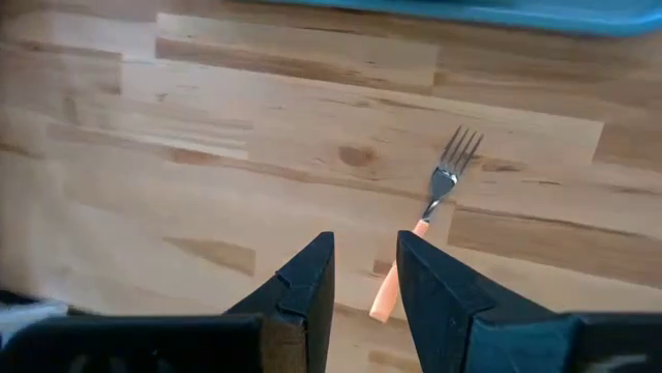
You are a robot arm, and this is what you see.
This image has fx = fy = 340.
[request] What vertical direction in the picture is the fork at (460, 148) from the pale tan-orange handle at (387, 294), up or down?
[reply] up
[request] What sideways direction in this view does the fork at (460, 148) need to be moved for it to be in line with the gripper?
[reply] left
[request] gripper too close to the pale tan-orange handle at (387, 294). which way should it move sideways, left or right?
[reply] left
